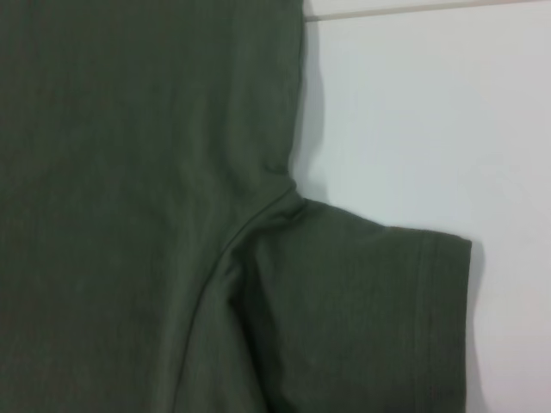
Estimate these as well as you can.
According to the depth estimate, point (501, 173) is 24 centimetres from the camera.
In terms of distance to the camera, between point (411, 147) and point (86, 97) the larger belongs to point (86, 97).
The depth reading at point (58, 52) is 32 centimetres.
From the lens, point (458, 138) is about 25 centimetres away.
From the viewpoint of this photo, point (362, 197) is 25 centimetres away.
